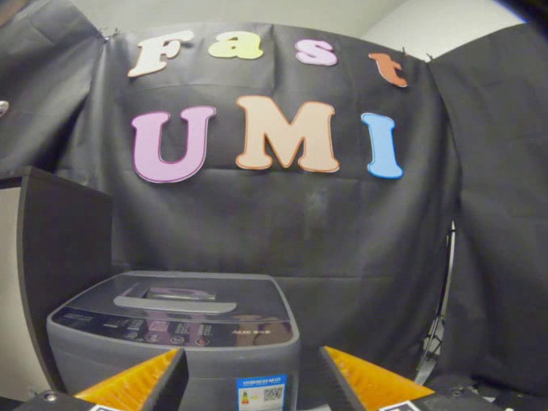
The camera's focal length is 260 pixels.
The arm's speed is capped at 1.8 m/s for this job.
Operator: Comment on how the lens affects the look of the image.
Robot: The wide-angle lens bends straight lines, giving the image a fisheye look.
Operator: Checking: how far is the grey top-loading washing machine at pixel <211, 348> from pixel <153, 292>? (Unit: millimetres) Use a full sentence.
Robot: The actual distance between the grey top-loading washing machine at pixel <211, 348> and pixel <153, 292> is close to 225 mm.
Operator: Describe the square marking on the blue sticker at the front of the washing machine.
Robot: A QR code
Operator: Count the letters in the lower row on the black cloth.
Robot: There are three letters in the lower row.
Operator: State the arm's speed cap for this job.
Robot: 1.8 m/s
